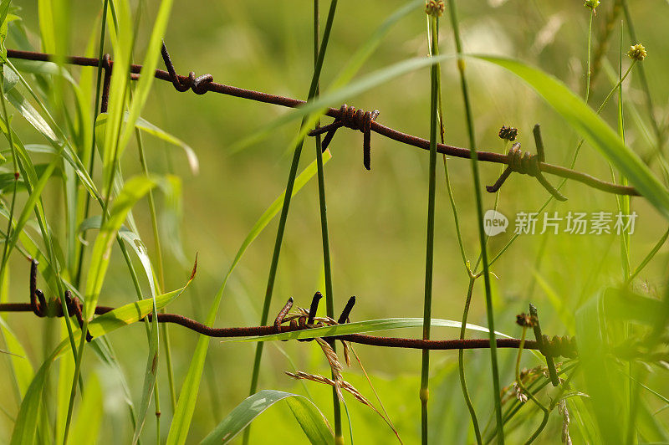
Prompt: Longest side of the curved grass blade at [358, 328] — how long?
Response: around 16.1 cm

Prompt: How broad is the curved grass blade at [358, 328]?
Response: around 0.6 cm

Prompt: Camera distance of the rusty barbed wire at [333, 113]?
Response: around 55.1 cm

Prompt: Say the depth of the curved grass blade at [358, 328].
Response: around 49.9 cm

